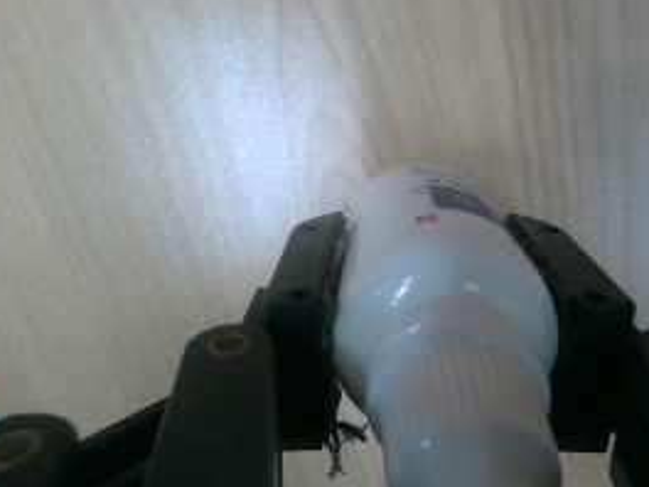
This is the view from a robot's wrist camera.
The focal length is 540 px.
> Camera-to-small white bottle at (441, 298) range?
Roughly 7.1 centimeters.
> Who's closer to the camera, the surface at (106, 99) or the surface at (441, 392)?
The surface at (441, 392).
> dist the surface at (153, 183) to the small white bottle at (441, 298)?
Roughly 9.4 centimeters.
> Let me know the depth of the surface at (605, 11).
Roughly 11.1 centimeters.
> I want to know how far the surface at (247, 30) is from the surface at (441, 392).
Roughly 9.8 centimeters.
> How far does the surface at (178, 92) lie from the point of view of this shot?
Roughly 13.2 centimeters.
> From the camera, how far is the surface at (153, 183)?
Roughly 14.1 centimeters.
